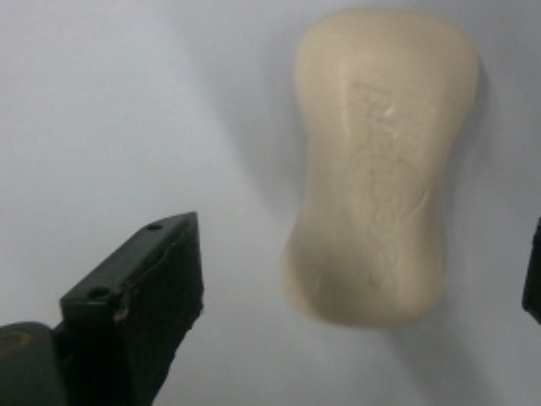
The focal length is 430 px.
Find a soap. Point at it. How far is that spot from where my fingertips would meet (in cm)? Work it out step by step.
Where the fingertips would meet: pixel (354, 244), depth ≈ 11.2 cm
Soap: pixel (387, 61), depth ≈ 10.8 cm
Ahead = object depth - fingertip depth = 10.8 - 11.2 = -0.4 cm
Right of the fingertips ≈ 0.8 cm
Down from the fingertips ≈ -4.6 cm
Total distance = √(ahead² + right² + down²) = √((-0.4)² + 0.8² + (-4.6)²) = 4.7 cm
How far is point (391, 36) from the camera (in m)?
0.11
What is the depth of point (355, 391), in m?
0.17
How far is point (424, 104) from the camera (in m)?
0.11
